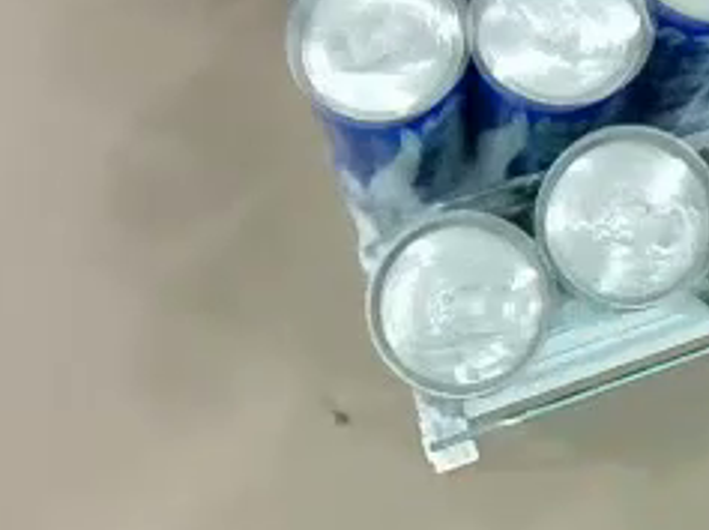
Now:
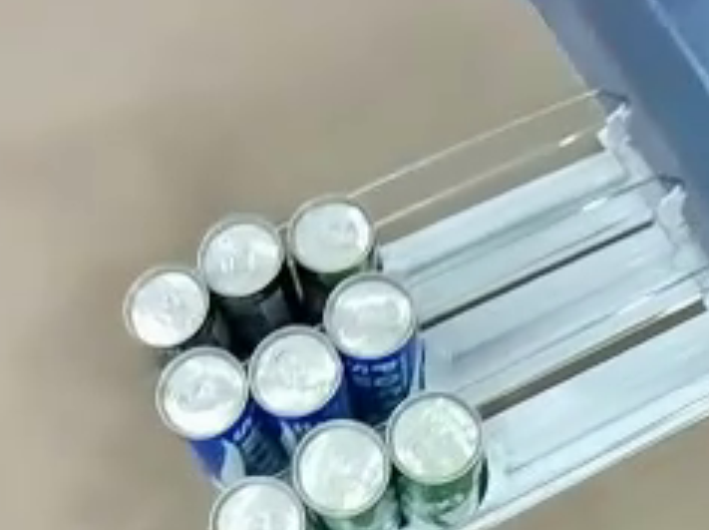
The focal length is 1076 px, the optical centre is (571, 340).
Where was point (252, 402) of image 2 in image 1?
[472, 68]
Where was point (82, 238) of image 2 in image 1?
out of view
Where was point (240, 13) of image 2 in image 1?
out of view
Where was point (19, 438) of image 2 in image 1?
[37, 82]
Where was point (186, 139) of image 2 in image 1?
out of view
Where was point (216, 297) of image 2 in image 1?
out of view
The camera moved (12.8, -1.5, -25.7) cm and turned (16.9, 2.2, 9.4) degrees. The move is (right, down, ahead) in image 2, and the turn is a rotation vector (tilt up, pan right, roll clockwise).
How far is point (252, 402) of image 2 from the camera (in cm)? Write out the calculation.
Match in image 1: (472, 68)
Lens distortion: too large to triangulate
Depth by eye ≈ 57.6 cm
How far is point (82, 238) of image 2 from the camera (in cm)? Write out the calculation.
Match in image 1: out of view, so can't triangulate
Depth by eye ≈ 74.5 cm
